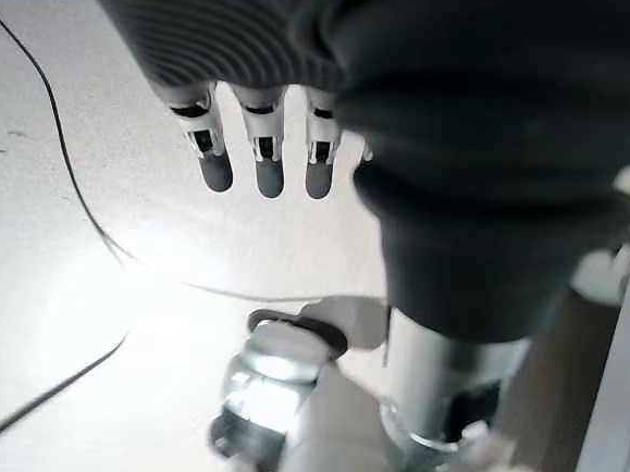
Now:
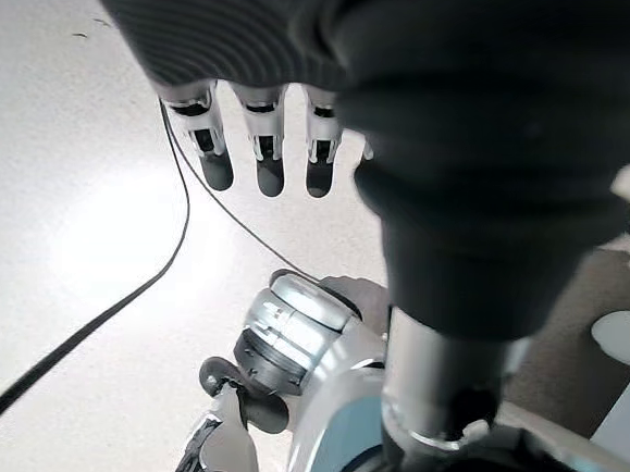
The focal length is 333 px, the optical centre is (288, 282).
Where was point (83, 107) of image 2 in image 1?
[22, 219]
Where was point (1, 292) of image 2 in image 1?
out of view
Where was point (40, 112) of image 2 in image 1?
out of view
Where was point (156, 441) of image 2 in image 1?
out of view
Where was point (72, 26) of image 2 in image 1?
out of view
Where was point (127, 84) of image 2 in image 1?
[59, 185]
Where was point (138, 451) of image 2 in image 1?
out of view
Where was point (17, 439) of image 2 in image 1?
out of view
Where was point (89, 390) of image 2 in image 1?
out of view
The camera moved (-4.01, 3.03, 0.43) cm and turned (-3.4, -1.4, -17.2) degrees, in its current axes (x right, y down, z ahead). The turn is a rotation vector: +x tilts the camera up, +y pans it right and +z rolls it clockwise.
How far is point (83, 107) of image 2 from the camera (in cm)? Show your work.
Same point in image 1: (22, 219)
Lens distortion: small
With the camera's turn undone = (22, 219) rotated by (3.4, 1.4, 17.2) degrees = (63, 125)
Shift in x = 63 - 83 = -20 px
Pixels from centre = 63 - 288 = -225 px
Depth = (focal length * move right - pixels from centre * move ahead) / shift = (333 * (-4.01) - (-225) * 0.43) / (-20) = (-1335.33 - (-96.75)) / (-20) = -1238.58 / (-20) = 61.9 cm
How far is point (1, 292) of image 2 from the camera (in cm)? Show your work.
Same point in image 1: out of view, so can't triangulate
Estimated depth: about 64.5 cm
